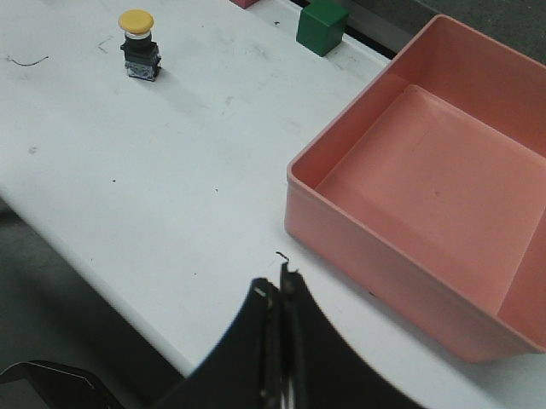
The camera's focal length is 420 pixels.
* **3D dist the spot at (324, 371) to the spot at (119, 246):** 37.2cm.
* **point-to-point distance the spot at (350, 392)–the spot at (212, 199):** 39.3cm.
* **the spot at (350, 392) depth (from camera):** 6.3cm.
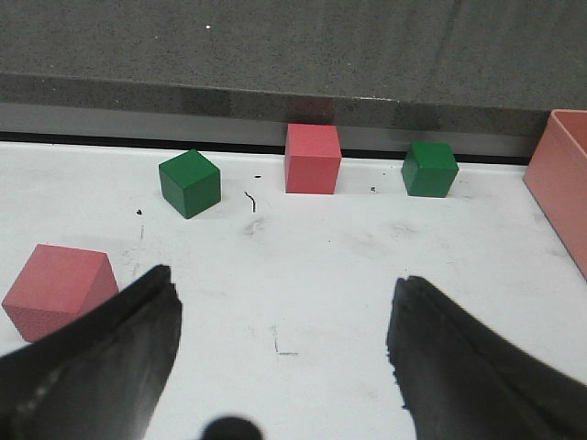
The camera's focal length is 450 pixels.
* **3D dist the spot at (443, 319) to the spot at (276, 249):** 39.5cm.
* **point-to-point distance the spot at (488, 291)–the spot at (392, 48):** 35.3cm.
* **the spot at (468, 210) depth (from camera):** 55.5cm.
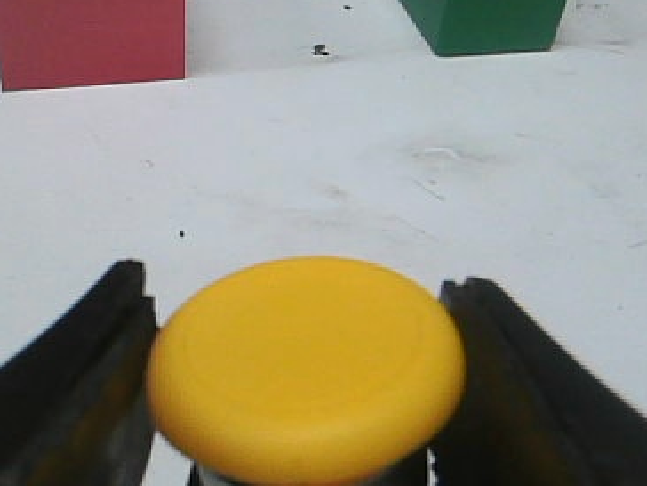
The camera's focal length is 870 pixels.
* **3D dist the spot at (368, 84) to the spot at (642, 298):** 11.6cm.
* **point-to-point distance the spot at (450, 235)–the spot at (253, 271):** 14.2cm.
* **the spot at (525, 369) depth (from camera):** 9.5cm.
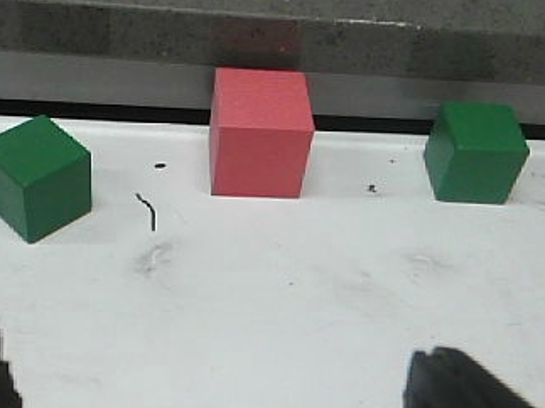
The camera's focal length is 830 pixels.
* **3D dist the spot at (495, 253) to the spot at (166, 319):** 21.9cm.
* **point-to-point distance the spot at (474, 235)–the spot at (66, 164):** 26.7cm.
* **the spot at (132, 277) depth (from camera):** 48.6cm.
